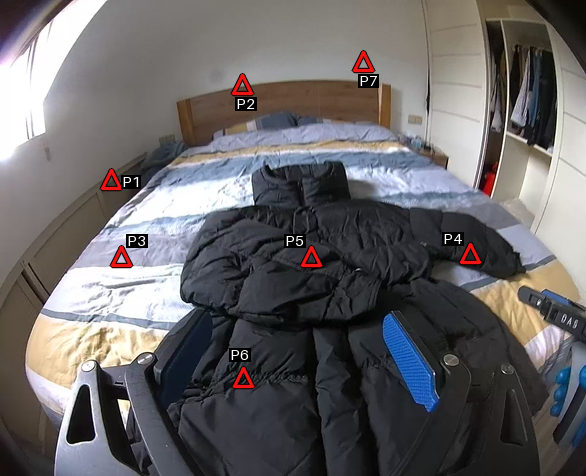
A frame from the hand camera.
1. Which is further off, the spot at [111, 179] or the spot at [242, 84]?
the spot at [242, 84]
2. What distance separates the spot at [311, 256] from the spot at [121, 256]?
57 cm
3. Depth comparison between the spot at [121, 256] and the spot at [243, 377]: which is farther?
the spot at [121, 256]
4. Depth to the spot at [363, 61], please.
141 cm
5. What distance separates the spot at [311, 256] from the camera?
35 cm
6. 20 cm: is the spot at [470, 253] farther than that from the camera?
yes
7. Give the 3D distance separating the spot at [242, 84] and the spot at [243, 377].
203 cm
